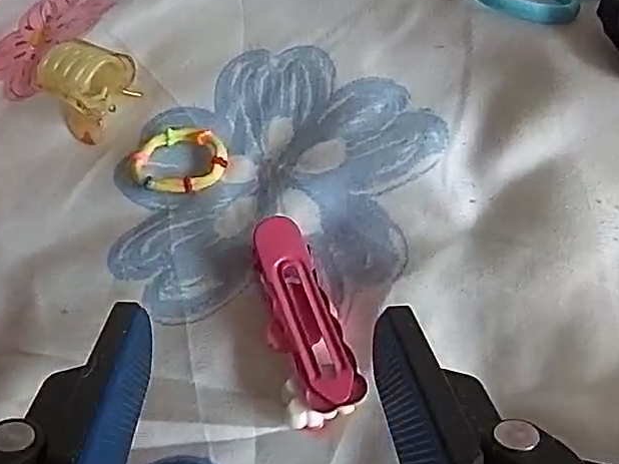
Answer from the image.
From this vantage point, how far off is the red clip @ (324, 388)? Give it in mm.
141
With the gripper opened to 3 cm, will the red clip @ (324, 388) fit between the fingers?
yes
